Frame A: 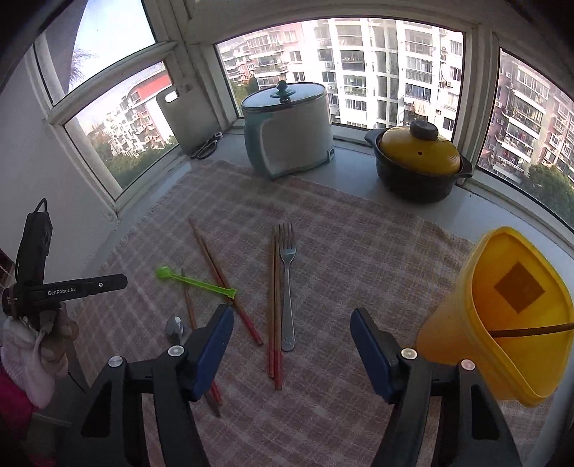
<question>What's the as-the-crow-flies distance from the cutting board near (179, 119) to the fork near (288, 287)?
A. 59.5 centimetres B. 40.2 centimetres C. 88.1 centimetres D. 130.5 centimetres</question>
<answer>A</answer>
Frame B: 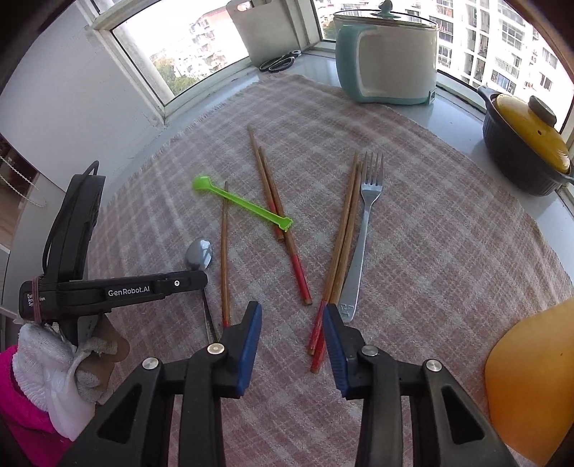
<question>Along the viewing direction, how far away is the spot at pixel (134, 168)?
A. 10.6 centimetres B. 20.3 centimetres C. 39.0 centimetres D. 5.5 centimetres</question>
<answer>C</answer>
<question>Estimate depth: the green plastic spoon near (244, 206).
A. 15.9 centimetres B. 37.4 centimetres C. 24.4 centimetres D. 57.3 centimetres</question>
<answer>C</answer>
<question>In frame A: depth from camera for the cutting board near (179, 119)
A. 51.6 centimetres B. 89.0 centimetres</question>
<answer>A</answer>
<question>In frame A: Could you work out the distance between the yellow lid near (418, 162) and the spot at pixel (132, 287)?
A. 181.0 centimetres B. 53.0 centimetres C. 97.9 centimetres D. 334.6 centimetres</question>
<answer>B</answer>
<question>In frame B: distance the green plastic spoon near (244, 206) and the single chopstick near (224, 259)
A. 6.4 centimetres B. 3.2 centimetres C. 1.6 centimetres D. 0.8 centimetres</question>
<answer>A</answer>
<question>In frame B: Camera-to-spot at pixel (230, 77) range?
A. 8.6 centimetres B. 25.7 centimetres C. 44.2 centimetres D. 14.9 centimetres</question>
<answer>C</answer>
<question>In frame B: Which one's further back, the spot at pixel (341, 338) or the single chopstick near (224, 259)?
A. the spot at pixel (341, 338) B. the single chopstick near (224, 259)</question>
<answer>B</answer>
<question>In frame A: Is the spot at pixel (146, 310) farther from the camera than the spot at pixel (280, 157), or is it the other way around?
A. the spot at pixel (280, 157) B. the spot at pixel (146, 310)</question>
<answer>A</answer>
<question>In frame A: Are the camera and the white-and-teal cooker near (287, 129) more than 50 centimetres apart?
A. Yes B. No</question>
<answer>B</answer>
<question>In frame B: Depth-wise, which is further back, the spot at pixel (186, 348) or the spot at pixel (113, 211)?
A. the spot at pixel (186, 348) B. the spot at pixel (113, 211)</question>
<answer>B</answer>
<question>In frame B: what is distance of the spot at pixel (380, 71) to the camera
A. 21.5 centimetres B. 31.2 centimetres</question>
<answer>A</answer>
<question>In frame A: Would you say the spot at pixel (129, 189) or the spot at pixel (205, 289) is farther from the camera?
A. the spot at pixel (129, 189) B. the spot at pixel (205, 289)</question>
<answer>A</answer>
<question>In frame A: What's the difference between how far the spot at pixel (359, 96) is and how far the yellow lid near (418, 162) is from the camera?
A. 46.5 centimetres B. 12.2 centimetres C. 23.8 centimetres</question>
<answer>B</answer>
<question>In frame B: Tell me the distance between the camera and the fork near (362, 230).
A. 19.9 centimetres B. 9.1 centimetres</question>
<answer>A</answer>
